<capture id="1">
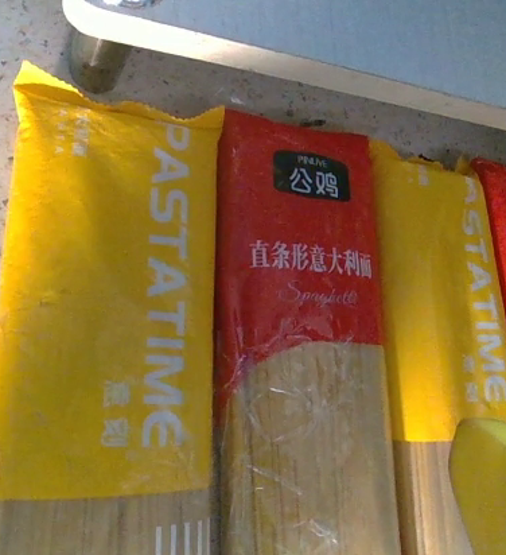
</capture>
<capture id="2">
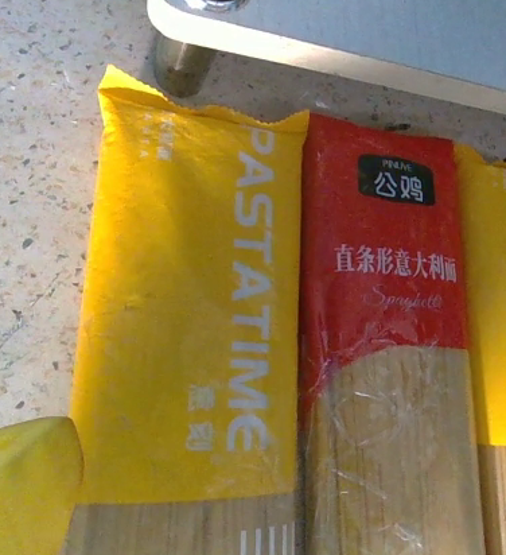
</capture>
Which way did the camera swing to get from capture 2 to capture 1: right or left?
right
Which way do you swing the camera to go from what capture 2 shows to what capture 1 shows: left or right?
right
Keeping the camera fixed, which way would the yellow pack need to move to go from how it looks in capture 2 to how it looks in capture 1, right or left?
left
